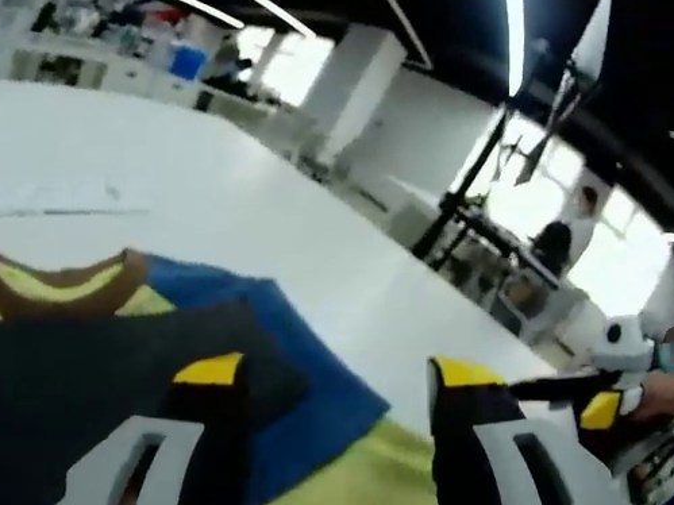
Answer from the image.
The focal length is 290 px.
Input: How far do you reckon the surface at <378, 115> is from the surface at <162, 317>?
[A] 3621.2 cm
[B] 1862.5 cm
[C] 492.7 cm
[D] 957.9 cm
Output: [C]
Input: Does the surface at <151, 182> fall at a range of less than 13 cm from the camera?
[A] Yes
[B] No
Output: [B]
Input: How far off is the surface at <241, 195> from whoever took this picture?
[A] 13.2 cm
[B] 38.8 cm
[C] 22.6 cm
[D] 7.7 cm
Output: [B]
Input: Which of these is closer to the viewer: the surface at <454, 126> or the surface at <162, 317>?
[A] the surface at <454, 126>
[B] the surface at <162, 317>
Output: [B]
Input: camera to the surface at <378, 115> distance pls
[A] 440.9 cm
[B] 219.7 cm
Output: [A]
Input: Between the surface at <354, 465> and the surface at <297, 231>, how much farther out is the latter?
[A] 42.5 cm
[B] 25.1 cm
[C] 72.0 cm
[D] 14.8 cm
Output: [B]
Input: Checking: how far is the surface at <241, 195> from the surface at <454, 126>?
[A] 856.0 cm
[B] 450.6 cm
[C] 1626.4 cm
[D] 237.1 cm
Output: [B]
